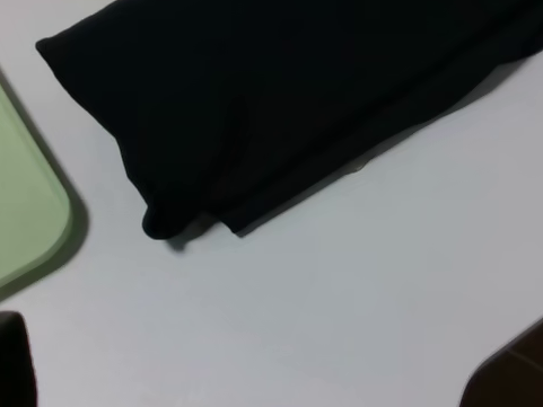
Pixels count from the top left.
**Question:** At what distance from the camera does pixel (450, 76) appear? Answer in millimeters.
**Answer:** Approx. 441 millimeters

**Question:** Give me the depth of pixel (463, 46). Answer in millimeters.
**Answer:** Approx. 445 millimeters

**Question:** Estimate the camera's range to pixel (464, 14). Answer in millimeters.
**Answer:** Approx. 452 millimeters

**Question:** Tell me how far into the scene pixel (369, 348) sits, measured from the camera. Answer in millimeters.
**Answer:** Approx. 368 millimeters

**Question:** What's the distance from my viewpoint to pixel (115, 324)? Answer in millimeters.
**Answer:** Approx. 383 millimeters

